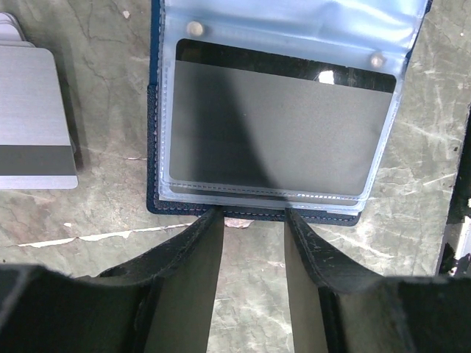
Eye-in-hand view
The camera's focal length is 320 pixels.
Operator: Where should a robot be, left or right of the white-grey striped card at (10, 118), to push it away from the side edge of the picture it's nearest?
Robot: Left.
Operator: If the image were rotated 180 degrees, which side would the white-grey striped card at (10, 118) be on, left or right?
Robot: Right.
